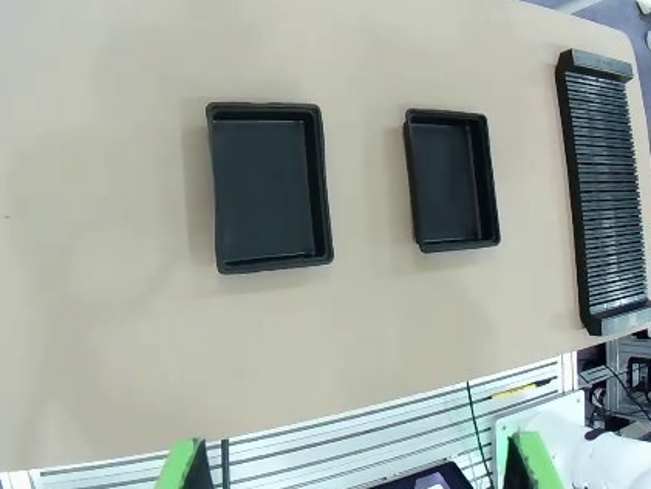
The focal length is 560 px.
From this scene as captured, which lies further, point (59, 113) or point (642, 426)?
point (642, 426)

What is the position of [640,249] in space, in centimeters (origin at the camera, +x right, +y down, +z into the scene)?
(57.9, 0.4, 91.7)

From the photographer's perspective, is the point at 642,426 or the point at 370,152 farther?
the point at 642,426

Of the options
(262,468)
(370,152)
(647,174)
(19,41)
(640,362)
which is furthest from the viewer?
(640,362)

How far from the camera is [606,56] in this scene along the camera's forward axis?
0.933m

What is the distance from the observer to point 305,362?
66.5cm

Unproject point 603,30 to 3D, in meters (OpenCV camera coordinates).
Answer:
(0.530, -0.423, 0.935)

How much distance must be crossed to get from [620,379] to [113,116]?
2108 millimetres

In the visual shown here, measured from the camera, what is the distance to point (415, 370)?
728 millimetres

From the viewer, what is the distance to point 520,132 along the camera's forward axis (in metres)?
0.824

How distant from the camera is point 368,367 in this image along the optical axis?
0.699m

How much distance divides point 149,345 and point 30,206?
0.201 metres

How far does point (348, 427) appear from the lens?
83.7cm

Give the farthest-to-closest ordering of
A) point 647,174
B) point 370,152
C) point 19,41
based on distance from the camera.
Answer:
1. point 647,174
2. point 370,152
3. point 19,41

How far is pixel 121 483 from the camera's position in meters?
0.691

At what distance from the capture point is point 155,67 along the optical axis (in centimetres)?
60.1

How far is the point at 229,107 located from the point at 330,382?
350 millimetres

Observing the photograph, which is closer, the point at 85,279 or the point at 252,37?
the point at 85,279

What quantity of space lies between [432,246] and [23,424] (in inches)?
20.97

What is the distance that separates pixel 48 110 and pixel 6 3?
146 mm

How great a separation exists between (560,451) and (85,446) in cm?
76.9

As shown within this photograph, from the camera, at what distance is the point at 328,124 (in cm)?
68.9

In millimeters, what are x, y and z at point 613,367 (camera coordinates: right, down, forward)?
(1172, 493, 2035)
